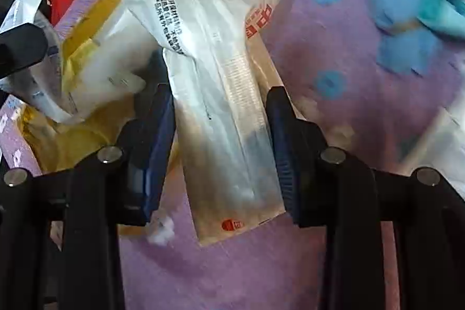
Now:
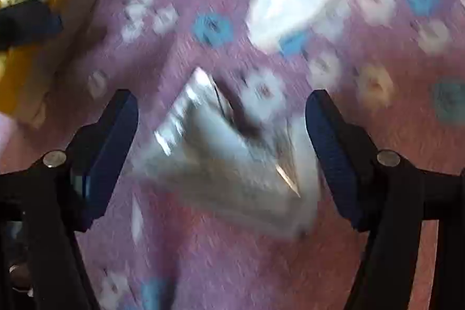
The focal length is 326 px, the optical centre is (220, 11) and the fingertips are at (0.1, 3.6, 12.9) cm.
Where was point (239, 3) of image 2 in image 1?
[425, 126]
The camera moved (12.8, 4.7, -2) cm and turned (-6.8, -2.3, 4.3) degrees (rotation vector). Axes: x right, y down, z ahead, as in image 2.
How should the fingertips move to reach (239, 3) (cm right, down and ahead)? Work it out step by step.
In image 1: (425, 126)
Lens distortion: too large to triangulate
Depth by eye ≈ 18.7 cm
Right of the camera = (x − centre x) × depth ÷ focal length = (239 − 220) × 18.7 ÷ 326 = 1.1 cm
Down from the camera = (y − centre y) × depth ÷ focal length = (3 − 11) × 18.7 ÷ 326 = -0.5 cm
Offset = (right, down, depth) − fingertips = (1.1, -0.5, 18.7) − (0.1, 3.6, 12.9) = (1.0, -4.1, 5.8) cm
Between the fingers? no
